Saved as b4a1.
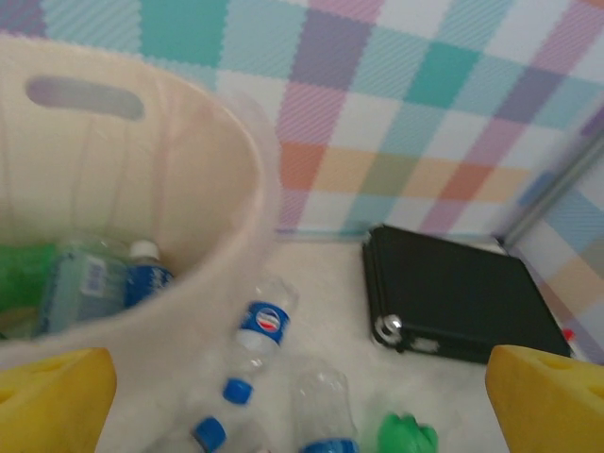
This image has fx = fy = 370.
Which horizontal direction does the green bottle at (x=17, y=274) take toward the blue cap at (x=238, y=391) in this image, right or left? right
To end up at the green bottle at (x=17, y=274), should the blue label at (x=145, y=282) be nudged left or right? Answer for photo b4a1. left
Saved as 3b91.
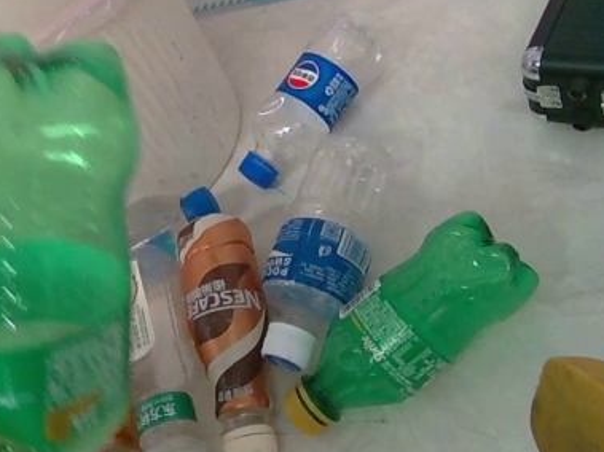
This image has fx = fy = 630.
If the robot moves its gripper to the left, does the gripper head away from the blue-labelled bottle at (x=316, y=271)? yes
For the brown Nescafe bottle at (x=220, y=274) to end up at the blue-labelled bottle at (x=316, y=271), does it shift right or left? right
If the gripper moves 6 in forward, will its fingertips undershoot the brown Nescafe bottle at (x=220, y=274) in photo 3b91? yes
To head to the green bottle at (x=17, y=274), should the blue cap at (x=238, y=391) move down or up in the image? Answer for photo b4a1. up
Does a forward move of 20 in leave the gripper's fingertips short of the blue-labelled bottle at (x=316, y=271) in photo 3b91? no
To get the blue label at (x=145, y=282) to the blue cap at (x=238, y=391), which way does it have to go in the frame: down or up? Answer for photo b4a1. down
